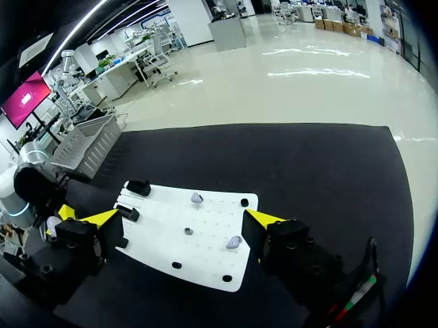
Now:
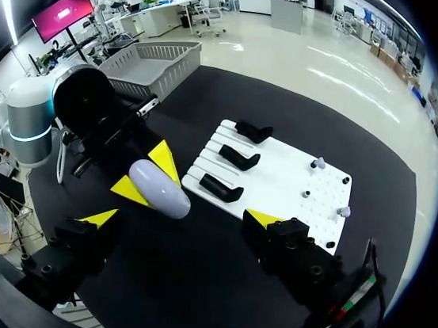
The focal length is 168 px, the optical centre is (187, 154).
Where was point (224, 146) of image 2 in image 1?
[118, 206]
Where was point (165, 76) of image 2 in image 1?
[89, 156]
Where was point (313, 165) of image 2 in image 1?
[196, 200]
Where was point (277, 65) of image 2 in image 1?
[230, 88]
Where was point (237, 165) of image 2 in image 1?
[127, 218]
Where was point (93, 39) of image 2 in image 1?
[56, 119]
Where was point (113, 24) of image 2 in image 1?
[78, 94]
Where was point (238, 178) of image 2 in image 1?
[132, 228]
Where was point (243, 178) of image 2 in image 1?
[135, 228]
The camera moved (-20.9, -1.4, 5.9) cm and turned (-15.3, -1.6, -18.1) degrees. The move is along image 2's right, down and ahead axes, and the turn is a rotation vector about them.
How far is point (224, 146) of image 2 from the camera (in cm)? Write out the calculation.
Match in image 1: (118, 206)
Lens distortion: too large to triangulate
Estimated depth ~ 26.8 cm
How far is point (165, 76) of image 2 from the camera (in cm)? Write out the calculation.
Match in image 1: (89, 156)
Lens distortion: too large to triangulate
Estimated depth ~ 38.0 cm
